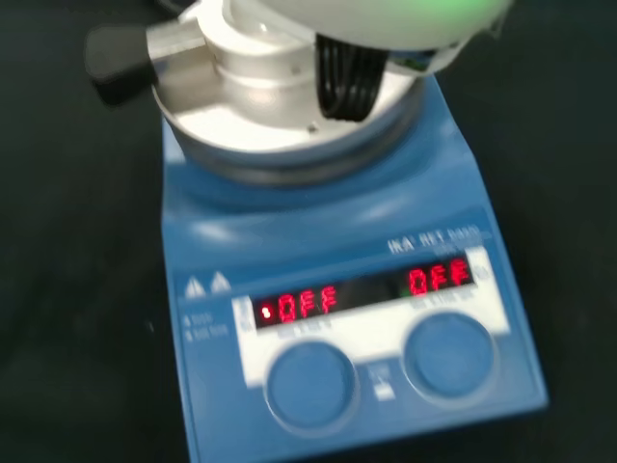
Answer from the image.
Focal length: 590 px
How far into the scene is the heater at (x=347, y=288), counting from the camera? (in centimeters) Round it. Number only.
28
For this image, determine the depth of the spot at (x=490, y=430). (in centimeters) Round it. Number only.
28
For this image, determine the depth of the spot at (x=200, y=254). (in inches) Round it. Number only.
11
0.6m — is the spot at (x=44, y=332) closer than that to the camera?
yes
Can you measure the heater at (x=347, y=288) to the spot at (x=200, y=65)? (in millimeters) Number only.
135
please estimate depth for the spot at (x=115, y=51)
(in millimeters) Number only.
297
